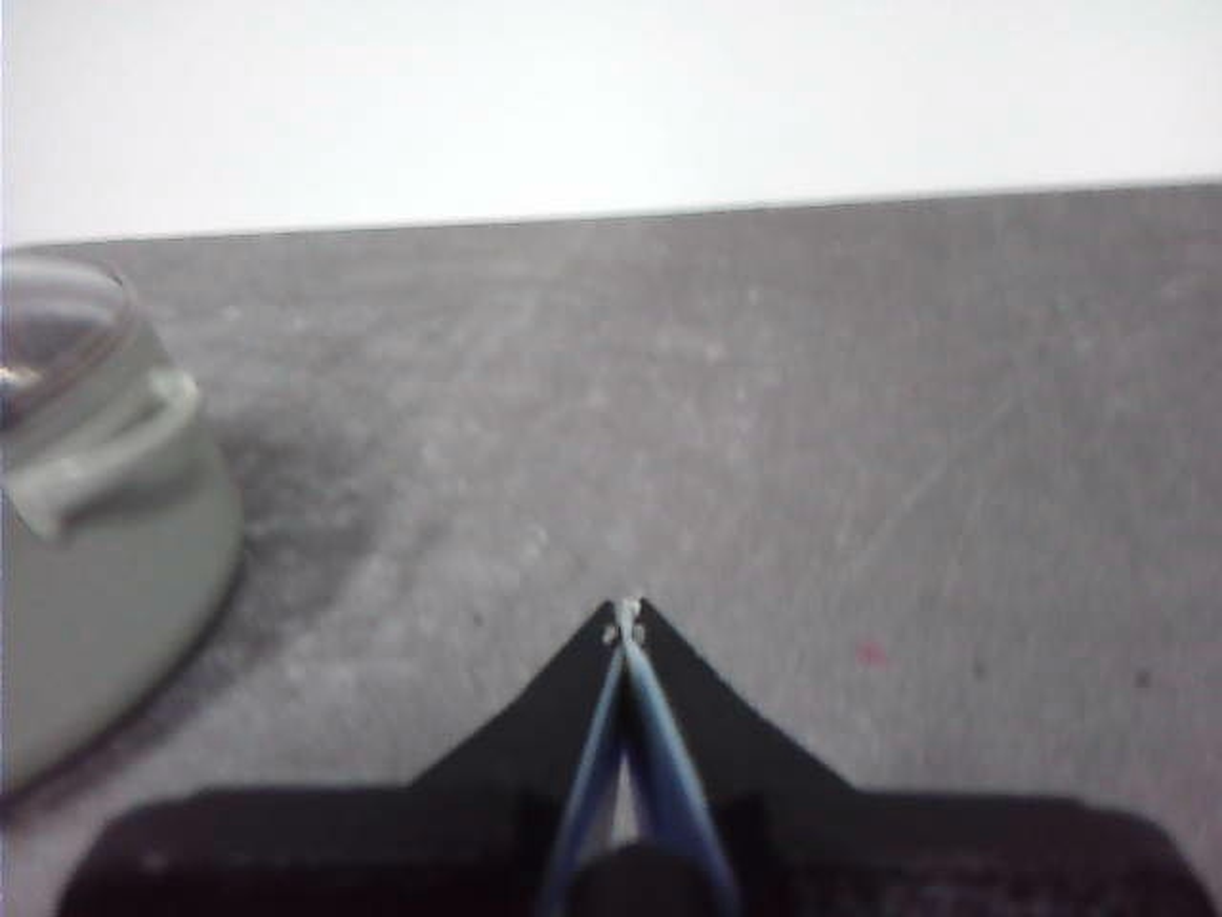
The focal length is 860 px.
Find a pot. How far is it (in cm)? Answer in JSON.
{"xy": [96, 554], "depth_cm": 29.3}
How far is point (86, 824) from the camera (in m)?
0.300
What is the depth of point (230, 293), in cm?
73.3
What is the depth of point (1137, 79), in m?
0.640
